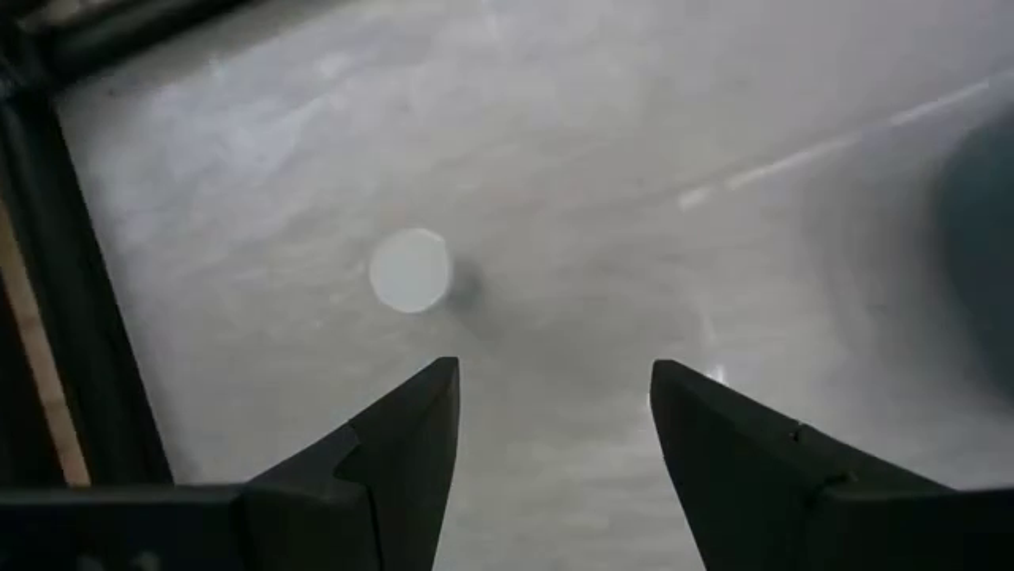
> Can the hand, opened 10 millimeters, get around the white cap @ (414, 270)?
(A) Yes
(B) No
B
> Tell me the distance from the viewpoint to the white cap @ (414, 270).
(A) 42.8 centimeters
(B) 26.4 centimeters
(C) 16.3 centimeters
C
